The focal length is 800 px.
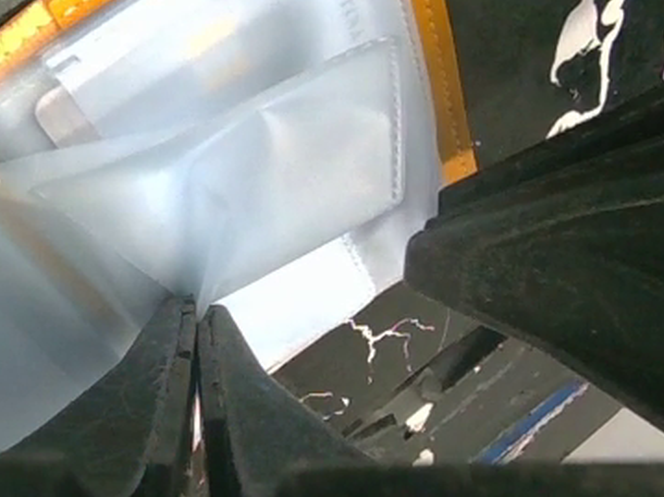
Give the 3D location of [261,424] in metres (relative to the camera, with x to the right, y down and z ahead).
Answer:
(-0.008, 0.019, 0.087)

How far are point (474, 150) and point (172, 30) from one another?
0.092 metres

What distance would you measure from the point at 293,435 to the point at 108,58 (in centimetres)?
6.1

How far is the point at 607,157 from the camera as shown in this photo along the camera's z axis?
0.124 m

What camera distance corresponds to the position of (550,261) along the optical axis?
13.0 cm

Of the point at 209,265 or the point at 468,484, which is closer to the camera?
the point at 468,484

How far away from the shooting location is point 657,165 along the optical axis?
11.2 cm

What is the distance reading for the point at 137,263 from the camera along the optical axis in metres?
0.130

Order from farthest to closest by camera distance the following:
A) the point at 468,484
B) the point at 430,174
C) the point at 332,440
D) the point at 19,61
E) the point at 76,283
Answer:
1. the point at 430,174
2. the point at 76,283
3. the point at 19,61
4. the point at 332,440
5. the point at 468,484

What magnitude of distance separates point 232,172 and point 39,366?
47 millimetres

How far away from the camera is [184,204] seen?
0.129 metres

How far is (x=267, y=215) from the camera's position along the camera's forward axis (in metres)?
0.141

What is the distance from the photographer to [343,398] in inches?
8.55

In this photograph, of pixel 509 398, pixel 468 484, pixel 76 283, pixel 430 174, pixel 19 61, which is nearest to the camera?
pixel 468 484

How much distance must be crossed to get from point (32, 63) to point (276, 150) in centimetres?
4.4

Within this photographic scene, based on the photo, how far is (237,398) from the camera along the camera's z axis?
9.5cm

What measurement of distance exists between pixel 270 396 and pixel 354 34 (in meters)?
0.068

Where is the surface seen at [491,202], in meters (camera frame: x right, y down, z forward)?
(0.026, -0.008, 0.138)

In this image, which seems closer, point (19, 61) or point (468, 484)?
point (468, 484)

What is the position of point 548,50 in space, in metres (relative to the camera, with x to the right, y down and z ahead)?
(0.047, -0.044, 0.184)

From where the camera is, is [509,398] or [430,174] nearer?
[430,174]

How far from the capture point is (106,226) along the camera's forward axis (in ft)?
0.407
